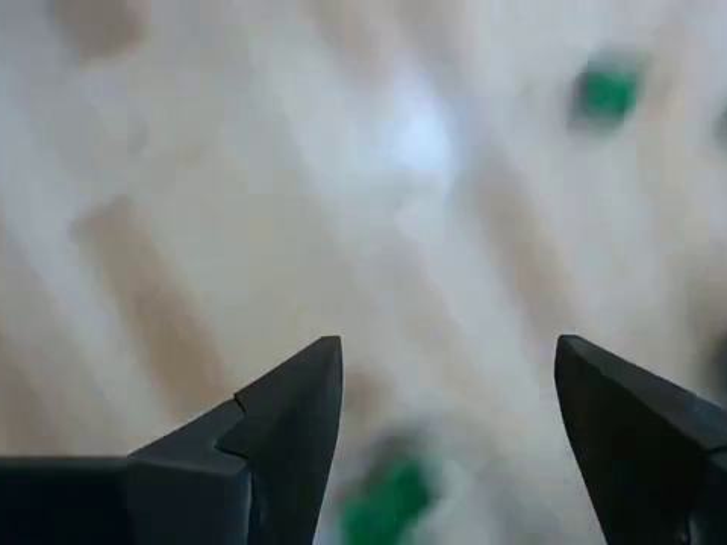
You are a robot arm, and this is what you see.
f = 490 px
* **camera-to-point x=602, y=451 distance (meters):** 0.080
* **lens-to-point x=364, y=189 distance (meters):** 0.301
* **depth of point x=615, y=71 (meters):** 0.300
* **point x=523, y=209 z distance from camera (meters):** 0.308
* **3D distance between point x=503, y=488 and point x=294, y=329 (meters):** 0.177
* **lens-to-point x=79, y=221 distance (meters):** 0.293
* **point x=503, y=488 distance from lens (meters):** 0.324
